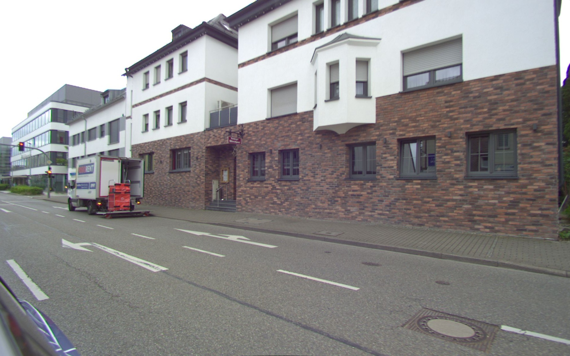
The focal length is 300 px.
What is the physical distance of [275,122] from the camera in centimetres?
1306

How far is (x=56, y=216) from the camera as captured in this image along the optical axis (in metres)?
14.8

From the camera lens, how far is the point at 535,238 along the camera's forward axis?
7120 mm

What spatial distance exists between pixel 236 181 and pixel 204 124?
11.7 feet

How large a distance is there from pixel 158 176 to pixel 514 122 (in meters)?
18.6

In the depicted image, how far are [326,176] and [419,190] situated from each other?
133 inches

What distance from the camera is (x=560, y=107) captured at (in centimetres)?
708

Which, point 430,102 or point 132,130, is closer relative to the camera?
point 430,102

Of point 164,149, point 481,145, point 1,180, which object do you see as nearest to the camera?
point 481,145

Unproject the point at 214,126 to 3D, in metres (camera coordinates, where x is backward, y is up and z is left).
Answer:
(-16.17, 2.66, 3.59)

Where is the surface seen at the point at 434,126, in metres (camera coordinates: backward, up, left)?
(-8.83, 1.45, -4.60)

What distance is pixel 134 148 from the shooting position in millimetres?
22073

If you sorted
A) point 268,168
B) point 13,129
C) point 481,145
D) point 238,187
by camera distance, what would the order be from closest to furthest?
point 481,145 → point 268,168 → point 238,187 → point 13,129

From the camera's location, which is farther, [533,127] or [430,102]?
[430,102]

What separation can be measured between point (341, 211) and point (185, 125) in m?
11.3

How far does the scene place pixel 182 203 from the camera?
699 inches

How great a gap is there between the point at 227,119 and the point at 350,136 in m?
7.40

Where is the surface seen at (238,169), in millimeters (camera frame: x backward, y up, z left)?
(-14566, 349, 2064)

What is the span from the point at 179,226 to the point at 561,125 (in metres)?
11.7

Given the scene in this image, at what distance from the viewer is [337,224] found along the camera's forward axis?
10225 mm

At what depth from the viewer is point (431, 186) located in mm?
8903

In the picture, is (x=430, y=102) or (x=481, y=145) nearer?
(x=481, y=145)

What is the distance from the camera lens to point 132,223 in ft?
39.9
